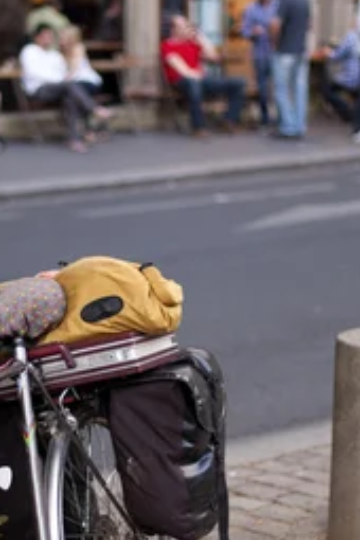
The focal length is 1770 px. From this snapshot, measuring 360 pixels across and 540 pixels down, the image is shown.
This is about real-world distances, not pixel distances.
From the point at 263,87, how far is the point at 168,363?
761 inches

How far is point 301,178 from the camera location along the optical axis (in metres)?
19.0

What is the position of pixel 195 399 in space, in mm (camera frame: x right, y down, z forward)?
(40, 329, 4502)

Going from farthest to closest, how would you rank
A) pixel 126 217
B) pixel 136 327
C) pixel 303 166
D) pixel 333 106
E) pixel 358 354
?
1. pixel 333 106
2. pixel 303 166
3. pixel 126 217
4. pixel 358 354
5. pixel 136 327

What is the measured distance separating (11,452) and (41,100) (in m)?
16.9

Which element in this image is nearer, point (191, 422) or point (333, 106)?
point (191, 422)

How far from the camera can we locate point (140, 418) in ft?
14.8

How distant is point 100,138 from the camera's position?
2234cm

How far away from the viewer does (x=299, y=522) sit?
255 inches

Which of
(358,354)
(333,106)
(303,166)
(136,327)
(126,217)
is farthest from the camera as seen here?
(333,106)

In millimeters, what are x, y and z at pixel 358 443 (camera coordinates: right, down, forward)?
(608, 590, 6032)

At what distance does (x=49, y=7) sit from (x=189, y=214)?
800 cm

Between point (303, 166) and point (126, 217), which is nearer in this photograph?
point (126, 217)

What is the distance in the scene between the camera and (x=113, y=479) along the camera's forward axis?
185 inches

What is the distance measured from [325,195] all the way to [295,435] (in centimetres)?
927

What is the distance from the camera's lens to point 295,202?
16.4 meters

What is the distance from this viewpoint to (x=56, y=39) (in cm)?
2177

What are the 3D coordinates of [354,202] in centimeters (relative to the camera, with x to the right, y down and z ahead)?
(161, -62, 1641)

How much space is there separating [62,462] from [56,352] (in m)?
0.29

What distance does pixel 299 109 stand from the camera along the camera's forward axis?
22556 millimetres

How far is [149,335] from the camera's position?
4459 millimetres

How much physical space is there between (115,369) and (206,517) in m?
0.49

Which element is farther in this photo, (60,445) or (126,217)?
(126,217)
